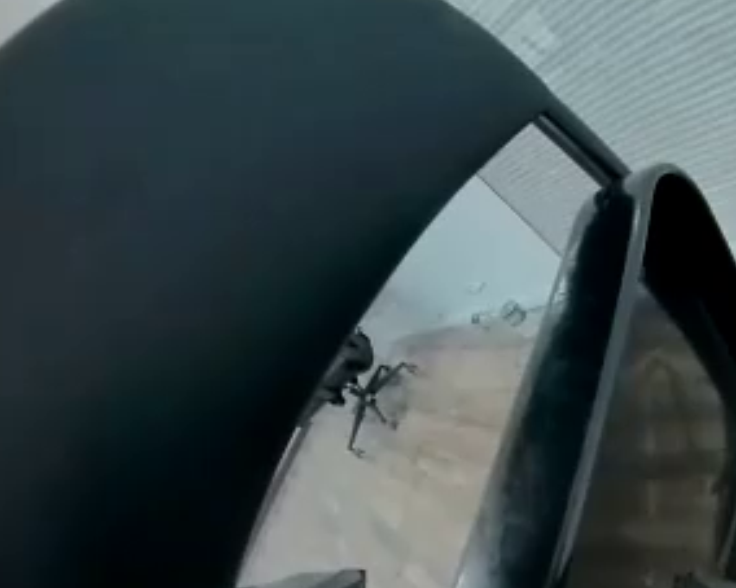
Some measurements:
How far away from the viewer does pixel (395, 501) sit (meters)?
1.77 metres
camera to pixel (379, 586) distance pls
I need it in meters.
1.47 metres
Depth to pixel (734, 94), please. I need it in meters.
0.56 metres
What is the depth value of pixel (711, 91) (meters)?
0.60 metres
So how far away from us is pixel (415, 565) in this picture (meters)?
1.33 metres
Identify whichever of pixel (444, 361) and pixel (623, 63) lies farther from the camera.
pixel (444, 361)
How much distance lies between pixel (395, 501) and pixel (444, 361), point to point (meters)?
0.83 metres
